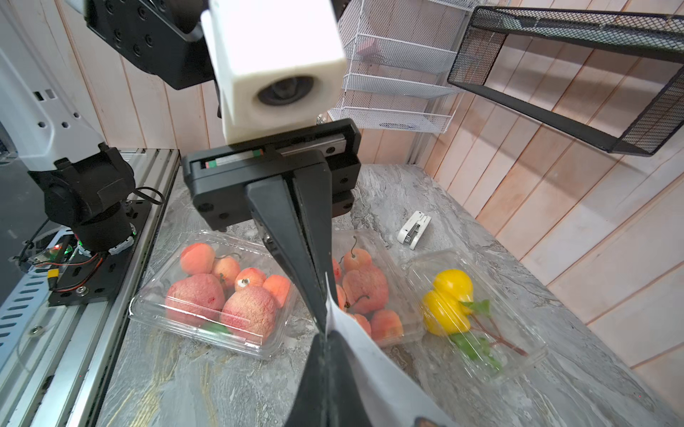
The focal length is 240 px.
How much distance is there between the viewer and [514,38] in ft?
1.757

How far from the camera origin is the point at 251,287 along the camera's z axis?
30.6 centimetres

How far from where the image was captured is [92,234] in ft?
1.092

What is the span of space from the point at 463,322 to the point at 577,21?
445mm

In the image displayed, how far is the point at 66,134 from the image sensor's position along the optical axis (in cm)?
26.7

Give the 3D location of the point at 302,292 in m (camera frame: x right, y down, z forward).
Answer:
(-0.012, 0.037, 0.115)

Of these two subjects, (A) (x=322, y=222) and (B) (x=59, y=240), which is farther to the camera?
(B) (x=59, y=240)

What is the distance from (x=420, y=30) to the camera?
0.595 m

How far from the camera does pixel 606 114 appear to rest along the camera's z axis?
410 mm

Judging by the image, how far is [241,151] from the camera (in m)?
0.135

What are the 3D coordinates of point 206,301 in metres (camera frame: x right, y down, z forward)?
(-0.144, 0.101, 0.284)

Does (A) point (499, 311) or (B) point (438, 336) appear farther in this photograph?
(A) point (499, 311)

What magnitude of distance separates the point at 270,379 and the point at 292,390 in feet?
0.092

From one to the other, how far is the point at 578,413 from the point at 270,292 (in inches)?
16.83

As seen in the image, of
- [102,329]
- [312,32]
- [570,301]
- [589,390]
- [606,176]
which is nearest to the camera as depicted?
[312,32]

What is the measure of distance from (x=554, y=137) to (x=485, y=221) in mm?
219

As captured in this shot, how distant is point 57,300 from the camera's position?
0.306m

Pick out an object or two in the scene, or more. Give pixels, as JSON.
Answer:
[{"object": "white paper sticker sheet", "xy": [364, 354]}, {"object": "clear plastic clamshell fruit boxes", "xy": [241, 341]}]
